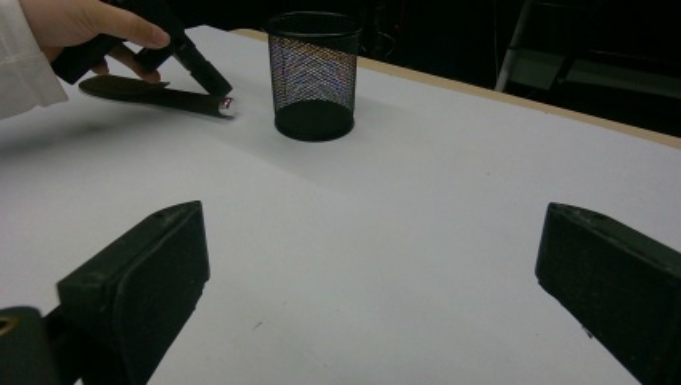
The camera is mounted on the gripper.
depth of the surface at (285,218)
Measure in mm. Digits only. 252
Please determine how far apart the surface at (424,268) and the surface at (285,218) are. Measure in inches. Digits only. 4.0
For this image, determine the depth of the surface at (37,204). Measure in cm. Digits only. 25.4
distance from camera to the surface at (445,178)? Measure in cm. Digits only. 29.7
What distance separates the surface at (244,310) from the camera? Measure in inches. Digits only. 7.6
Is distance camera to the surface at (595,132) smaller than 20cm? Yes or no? No.
